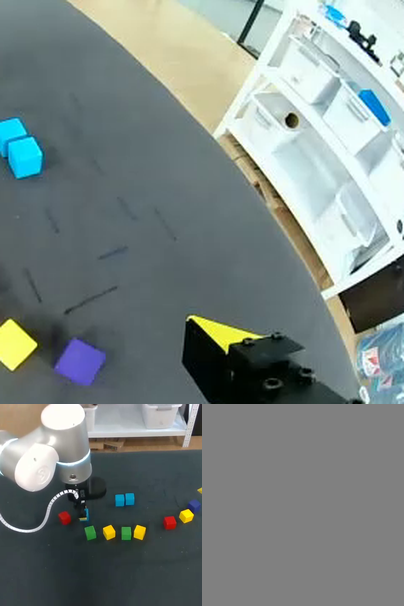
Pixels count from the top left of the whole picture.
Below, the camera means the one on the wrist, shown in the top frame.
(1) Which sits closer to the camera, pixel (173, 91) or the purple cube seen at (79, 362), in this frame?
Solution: I'd say the purple cube seen at (79, 362).
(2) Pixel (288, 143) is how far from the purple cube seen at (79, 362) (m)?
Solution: It comes to 1.80m.
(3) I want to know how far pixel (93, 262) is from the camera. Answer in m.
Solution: 0.27m from the camera.
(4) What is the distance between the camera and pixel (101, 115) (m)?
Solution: That's 0.40m.
